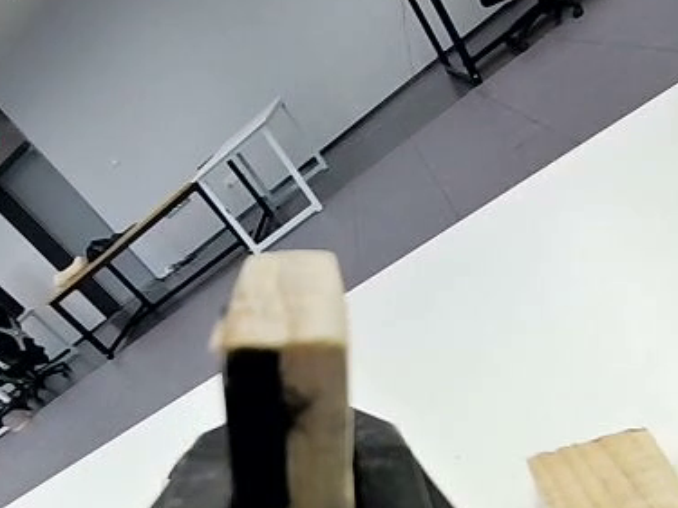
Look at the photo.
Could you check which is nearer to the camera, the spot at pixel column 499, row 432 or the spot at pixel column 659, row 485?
The spot at pixel column 659, row 485
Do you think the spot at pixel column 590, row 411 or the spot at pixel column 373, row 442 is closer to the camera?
The spot at pixel column 373, row 442
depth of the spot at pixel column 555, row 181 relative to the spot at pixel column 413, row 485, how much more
12.3 inches
